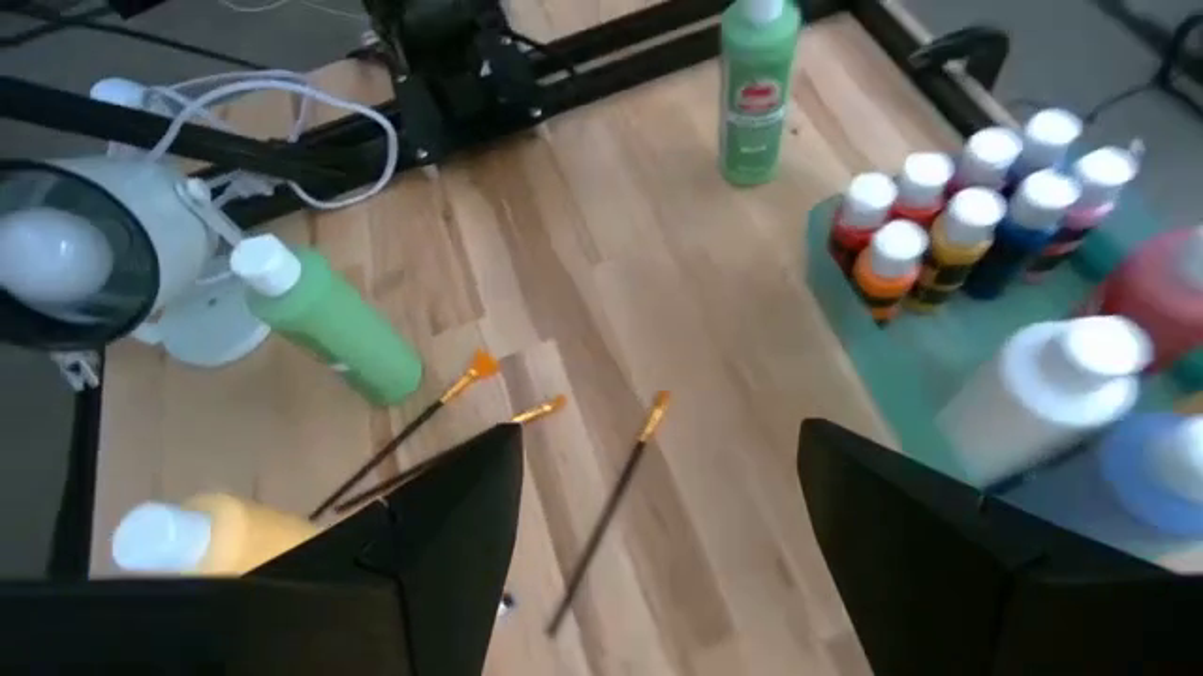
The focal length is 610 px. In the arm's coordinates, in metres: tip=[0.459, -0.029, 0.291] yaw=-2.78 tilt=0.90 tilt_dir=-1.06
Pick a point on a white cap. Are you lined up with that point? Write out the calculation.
White cap: pixel (160, 536)
Where the gripper would land, going straight down: (724, 616)
Offset right in the picture ~ -0.227 m
Offset up in the picture ~ 0.015 m
Picture right, in the arm's axes = (cos(yaw), sin(yaw)) = (cos(-2.78), sin(-2.78)) = (-0.935, -0.354)
Picture up, in the arm's axes = (-sin(yaw), cos(yaw)) = (0.354, -0.935)
Move = offset right * picture right + offset up * picture up = -0.227 * (-0.935, -0.354) + 0.015 * (0.354, -0.935) = (0.218, 0.066) m
Goal = tip + move = (0.459, -0.029) + (0.218, 0.066) = (0.677, 0.037) m
Length of the move = sqrt(0.218**2 + 0.066**2) = 0.228 m
Lined up (within 0.02 m)? 0.228 >= 0.02, so no
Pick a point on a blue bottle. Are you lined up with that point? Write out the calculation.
Blue bottle: pixel (1046, 196)
Where the gripper would land, going straight down: (724, 616)
Offset right in the picture ~ 0.199 m
Offset up in the picture ~ 0.202 m
Picture right, in the arm's axes = (cos(yaw), sin(yaw)) = (cos(-2.78), sin(-2.78)) = (-0.935, -0.354)
Picture up, in the arm's axes = (-sin(yaw), cos(yaw)) = (0.354, -0.935)
Move = offset right * picture right + offset up * picture up = 0.199 * (-0.935, -0.354) + 0.202 * (0.354, -0.935) = (-0.115, -0.259) m
Goal = tip + move = (0.459, -0.029) + (-0.115, -0.259) = (0.344, -0.288) m
Length of the move = sqrt((-0.115)**2 + (-0.259)**2) = 0.283 m
Lined up (within 0.02 m)? 0.283 >= 0.02, so no
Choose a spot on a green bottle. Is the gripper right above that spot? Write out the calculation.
Green bottle: pixel (303, 299)
Where the gripper would land, going straight down: (724, 616)
Offset right in the picture ~ -0.210 m
Offset up in the picture ~ 0.146 m
Picture right, in the arm's axes = (cos(yaw), sin(yaw)) = (cos(-2.78), sin(-2.78)) = (-0.935, -0.354)
Picture up, in the arm's axes = (-sin(yaw), cos(yaw)) = (0.354, -0.935)
Move = offset right * picture right + offset up * picture up = -0.210 * (-0.935, -0.354) + 0.146 * (0.354, -0.935) = (0.248, -0.062) m
Goal = tip + move = (0.459, -0.029) + (0.248, -0.062) = (0.707, -0.091) m
Length of the move = sqrt(0.248**2 + (-0.062)**2) = 0.256 m
Lined up (within 0.02 m)? 0.256 >= 0.02, so no
